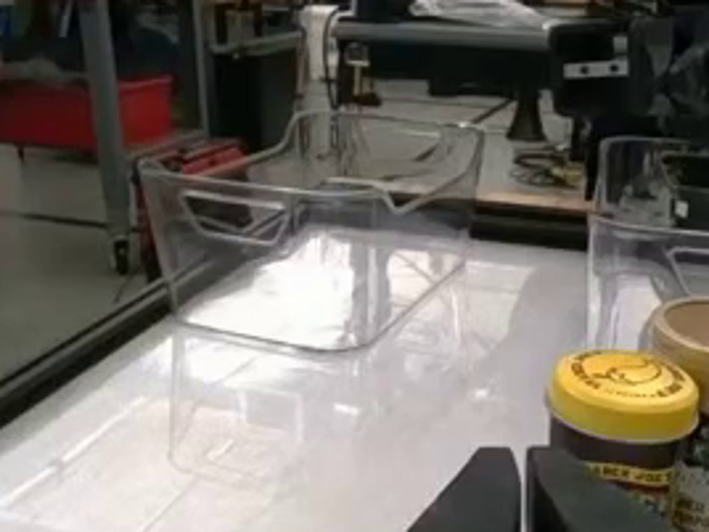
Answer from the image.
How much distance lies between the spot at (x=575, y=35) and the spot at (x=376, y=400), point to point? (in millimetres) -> About 280 mm apart.
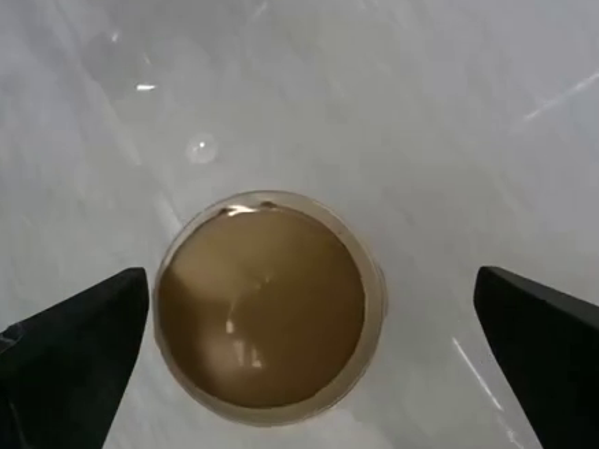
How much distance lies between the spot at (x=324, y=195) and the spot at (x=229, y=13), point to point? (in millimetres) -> About 117 mm apart.
